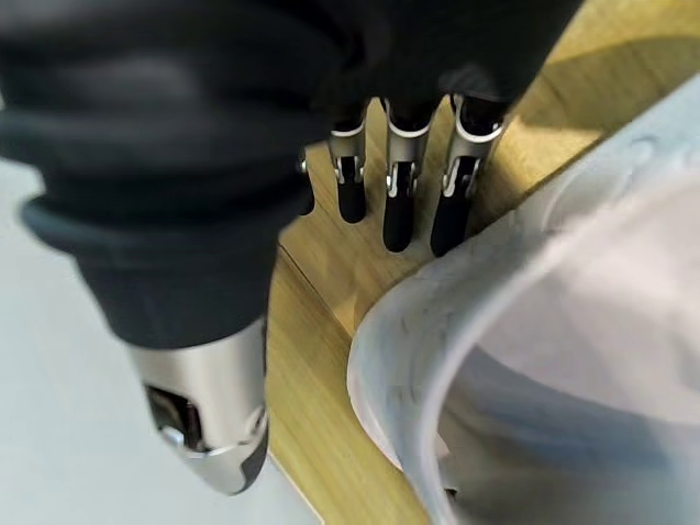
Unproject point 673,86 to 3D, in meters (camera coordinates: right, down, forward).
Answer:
(0.097, -0.053, 0.111)

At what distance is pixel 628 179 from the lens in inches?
4.33

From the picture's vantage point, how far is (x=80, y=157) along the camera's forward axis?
41 millimetres

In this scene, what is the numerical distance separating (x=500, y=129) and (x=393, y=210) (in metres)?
0.05

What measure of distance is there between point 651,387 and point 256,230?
0.18m

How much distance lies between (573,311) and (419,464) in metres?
0.10

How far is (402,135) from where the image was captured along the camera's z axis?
0.12m

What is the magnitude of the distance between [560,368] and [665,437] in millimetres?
46

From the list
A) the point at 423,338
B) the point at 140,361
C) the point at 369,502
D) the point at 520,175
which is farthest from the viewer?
the point at 369,502

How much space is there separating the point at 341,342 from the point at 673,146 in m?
0.14

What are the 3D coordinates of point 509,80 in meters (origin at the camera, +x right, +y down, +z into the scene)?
(0.034, -0.039, 0.078)

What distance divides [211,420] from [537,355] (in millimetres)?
142

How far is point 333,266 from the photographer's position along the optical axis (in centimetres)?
17.2

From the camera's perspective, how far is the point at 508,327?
0.15m

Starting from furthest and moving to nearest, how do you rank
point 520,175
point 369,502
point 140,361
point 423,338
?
point 369,502
point 520,175
point 423,338
point 140,361

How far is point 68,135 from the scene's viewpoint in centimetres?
3.9

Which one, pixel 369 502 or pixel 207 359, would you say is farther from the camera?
pixel 369 502

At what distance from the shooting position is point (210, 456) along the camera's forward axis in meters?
0.07

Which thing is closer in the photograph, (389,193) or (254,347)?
(254,347)

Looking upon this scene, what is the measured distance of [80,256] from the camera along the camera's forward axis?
0.05 metres

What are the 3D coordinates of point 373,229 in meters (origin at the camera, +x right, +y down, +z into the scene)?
(0.010, -0.015, 0.161)

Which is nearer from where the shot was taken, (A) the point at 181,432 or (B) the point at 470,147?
(A) the point at 181,432

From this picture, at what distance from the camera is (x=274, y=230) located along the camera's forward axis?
0.182ft
